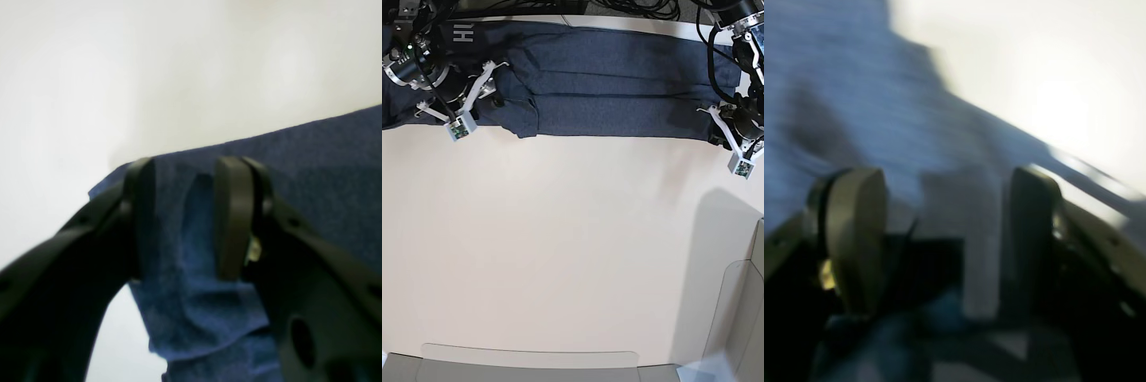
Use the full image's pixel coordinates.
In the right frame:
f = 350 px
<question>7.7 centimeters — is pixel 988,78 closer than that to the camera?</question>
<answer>No</answer>
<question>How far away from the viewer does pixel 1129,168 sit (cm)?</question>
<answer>Maybe 14.4 centimeters.</answer>
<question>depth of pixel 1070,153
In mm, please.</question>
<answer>The camera is 146 millimeters from pixel 1070,153.</answer>
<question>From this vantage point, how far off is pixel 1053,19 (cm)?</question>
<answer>The camera is 14.7 centimeters from pixel 1053,19.</answer>
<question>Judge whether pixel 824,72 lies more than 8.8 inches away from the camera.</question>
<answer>No</answer>
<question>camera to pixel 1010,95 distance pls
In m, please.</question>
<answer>0.147 meters, roughly.</answer>
